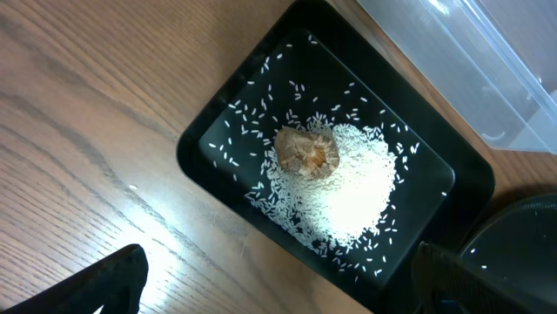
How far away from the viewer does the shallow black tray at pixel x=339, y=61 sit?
11.1 in

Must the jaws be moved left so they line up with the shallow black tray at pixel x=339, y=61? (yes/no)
no

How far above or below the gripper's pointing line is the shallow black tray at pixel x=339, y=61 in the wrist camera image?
up 1.3 in

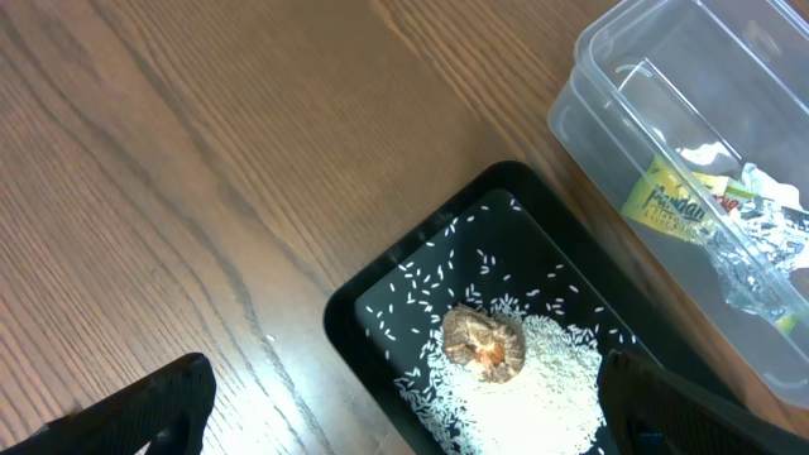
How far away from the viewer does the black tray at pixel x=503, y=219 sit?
13.0 in

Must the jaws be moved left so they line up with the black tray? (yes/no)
no

